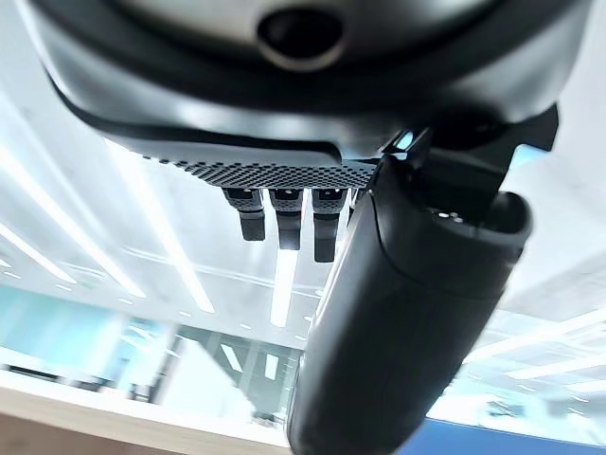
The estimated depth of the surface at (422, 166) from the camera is 5.2 cm.
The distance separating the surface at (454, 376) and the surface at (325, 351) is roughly 3.0 cm.
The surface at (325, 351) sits 7.3 cm from the camera.
